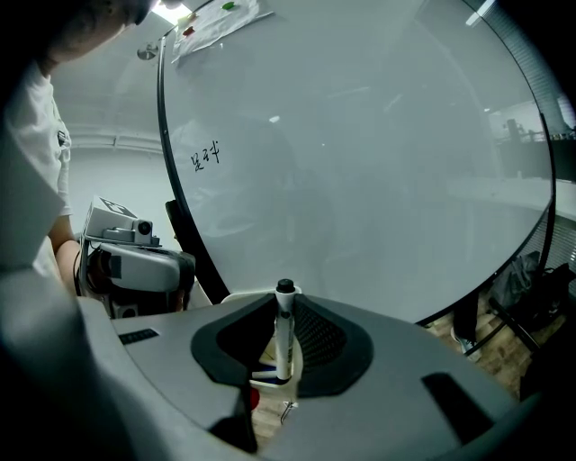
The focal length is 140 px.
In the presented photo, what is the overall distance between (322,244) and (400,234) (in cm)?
8.7

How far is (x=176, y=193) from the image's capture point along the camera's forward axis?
0.17 metres

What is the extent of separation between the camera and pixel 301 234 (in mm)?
145

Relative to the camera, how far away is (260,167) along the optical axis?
13.5 cm

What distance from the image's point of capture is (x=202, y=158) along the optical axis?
145 mm

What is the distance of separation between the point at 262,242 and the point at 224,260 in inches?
2.66

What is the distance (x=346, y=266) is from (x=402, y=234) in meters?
0.07

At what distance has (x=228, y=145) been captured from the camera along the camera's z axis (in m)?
0.14

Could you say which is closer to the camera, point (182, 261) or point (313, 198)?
point (182, 261)

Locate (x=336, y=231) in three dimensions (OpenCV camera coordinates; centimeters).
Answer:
(4.9, 0.2, 13.6)

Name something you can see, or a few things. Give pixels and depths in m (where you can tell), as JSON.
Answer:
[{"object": "scribble", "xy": [206, 156], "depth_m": 0.143}, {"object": "whiteboard", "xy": [360, 162], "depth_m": 0.114}, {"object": "marker", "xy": [284, 338]}]

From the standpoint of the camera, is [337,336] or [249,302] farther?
[249,302]

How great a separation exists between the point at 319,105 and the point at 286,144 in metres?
0.05

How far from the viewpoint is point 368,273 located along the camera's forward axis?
0.14 meters

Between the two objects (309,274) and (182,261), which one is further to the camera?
(309,274)

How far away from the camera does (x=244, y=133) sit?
12.8 cm

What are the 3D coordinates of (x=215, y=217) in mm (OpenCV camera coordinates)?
(-94, -15, 162)

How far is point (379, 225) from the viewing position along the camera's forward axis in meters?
0.12
